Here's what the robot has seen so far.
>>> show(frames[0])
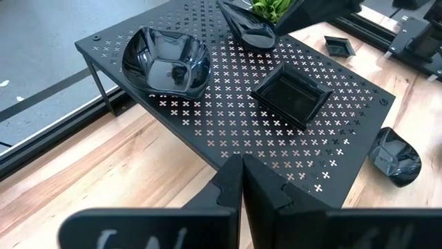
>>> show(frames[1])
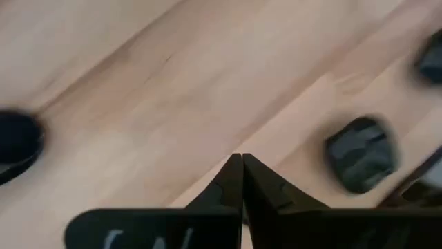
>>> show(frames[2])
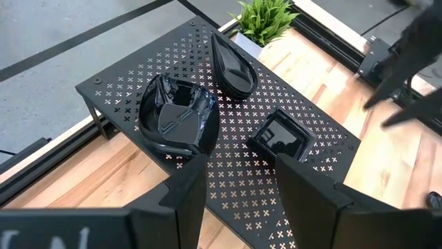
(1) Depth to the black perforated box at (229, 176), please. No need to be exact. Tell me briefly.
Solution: 251 millimetres.
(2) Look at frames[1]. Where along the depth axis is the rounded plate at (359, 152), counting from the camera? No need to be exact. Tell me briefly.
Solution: I'd say 238 millimetres.
